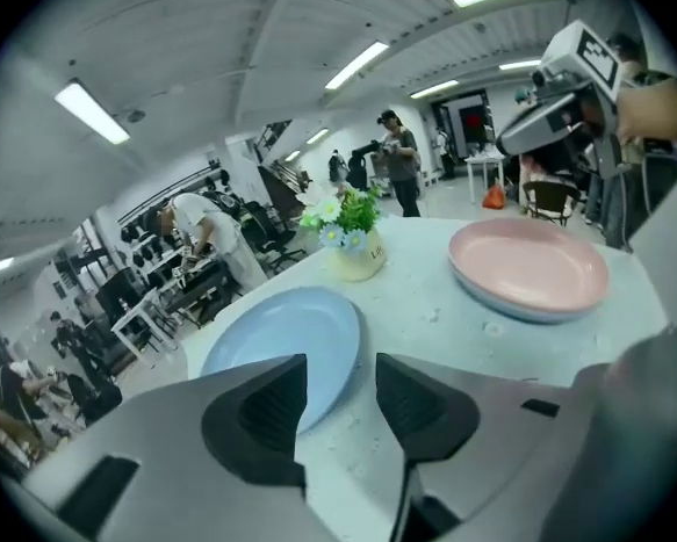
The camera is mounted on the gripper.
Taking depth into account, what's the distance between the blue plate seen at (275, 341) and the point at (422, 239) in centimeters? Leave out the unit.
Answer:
38
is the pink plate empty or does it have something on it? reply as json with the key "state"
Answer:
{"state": "empty"}
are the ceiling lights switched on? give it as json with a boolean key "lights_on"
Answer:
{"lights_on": true}
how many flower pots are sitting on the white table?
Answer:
just one
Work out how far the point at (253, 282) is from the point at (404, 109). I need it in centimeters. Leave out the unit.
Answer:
520
